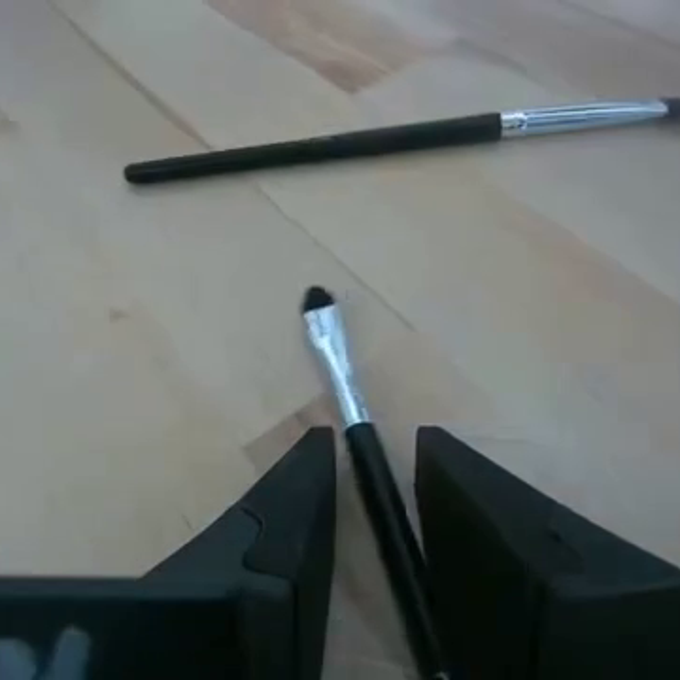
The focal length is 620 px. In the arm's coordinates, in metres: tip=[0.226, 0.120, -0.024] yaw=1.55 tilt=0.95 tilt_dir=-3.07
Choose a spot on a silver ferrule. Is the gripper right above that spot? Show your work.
Silver ferrule: at (325, 327)
Where the gripper would land: (377, 451)
Gap right in the picture: about -0.010 m
Gap up in the picture: about 0.030 m
Picture right, in the arm's axes = (cos(yaw), sin(yaw)) = (cos(1.55), sin(1.55)) = (0.021, 1.000)
Picture up, in the arm's axes = (-sin(yaw), cos(yaw)) = (-1.000, 0.021)
Move = gap right * picture right + gap up * picture up = -0.010 * (0.021, 1.000) + 0.030 * (-1.000, 0.021) = (-0.030, -0.009) m
Target = tip + move = (0.226, 0.120) + (-0.030, -0.009) = (0.196, 0.111) m
Length of the move = sqrt((-0.030)^2 + (-0.009)^2) = 0.031 m
Lined up (within 0.02 m)? 0.031 >= 0.02, so no
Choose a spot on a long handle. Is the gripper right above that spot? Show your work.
Long handle: at (473, 129)
Where the gripper would land: (377, 451)
Gap right in the picture: about 0.029 m
Gap up in the picture: about 0.088 m
Picture right, in the arm's axes = (cos(yaw), sin(yaw)) = (cos(1.55), sin(1.55)) = (0.021, 1.000)
Picture up, in the arm's axes = (-sin(yaw), cos(yaw)) = (-1.000, 0.021)
Move = gap right * picture right + gap up * picture up = 0.029 * (0.021, 1.000) + 0.088 * (-1.000, 0.021) = (-0.087, 0.031) m
Target = tip + move = (0.226, 0.120) + (-0.087, 0.031) = (0.139, 0.151) m
Length of the move = sqrt((-0.087)^2 + 0.031^2) = 0.092 m
Lined up (within 0.02 m)? 0.092 >= 0.02, so no
